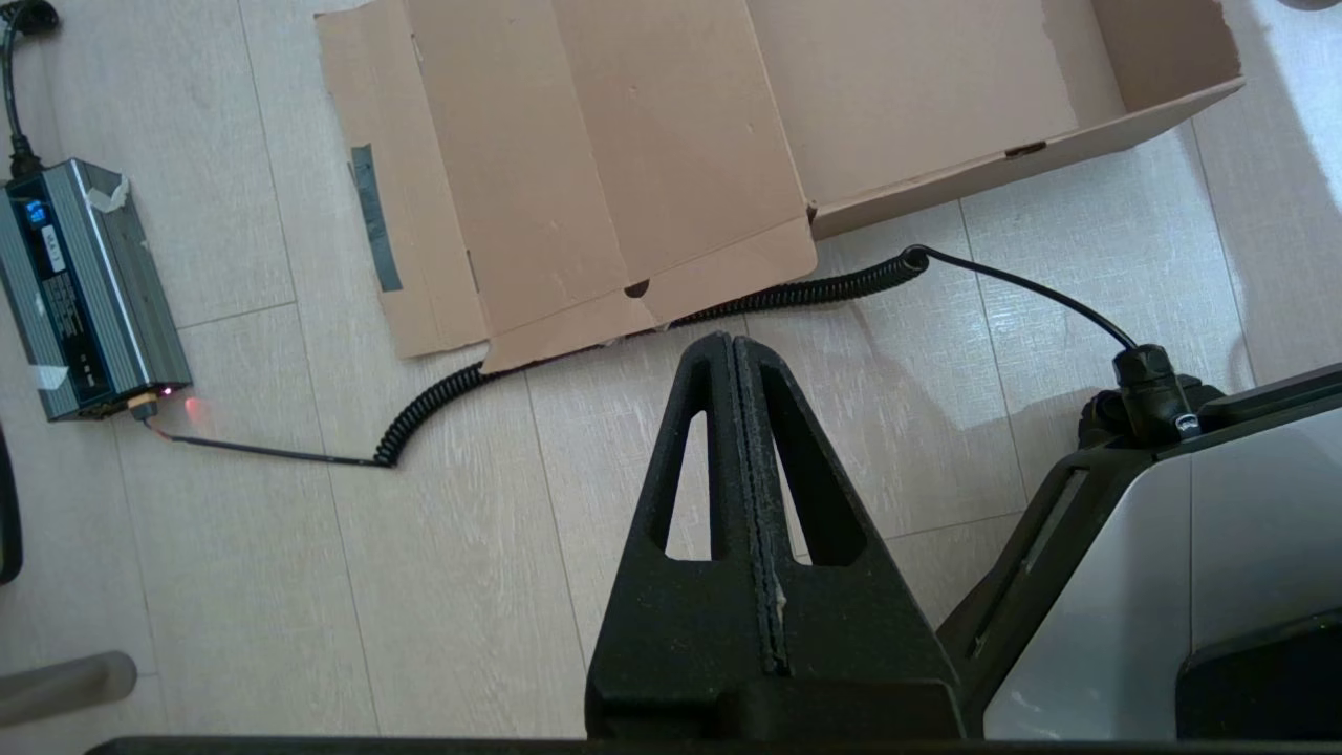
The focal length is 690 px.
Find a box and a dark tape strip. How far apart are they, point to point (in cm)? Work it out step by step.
Box: at (580, 132), depth ≈ 60.1 cm
Dark tape strip: at (361, 155), depth ≈ 67.2 cm
Difference across the image ≈ 22.6 cm
Depth difference = 67.2 − 60.1 = 7.1 cm
Straight-line distance = √(difference across the image² + depth difference²) = √(22.6² + 7.1²) = 23.7 cm
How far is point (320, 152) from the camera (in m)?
0.677
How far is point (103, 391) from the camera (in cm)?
64.8
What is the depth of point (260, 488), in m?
0.684
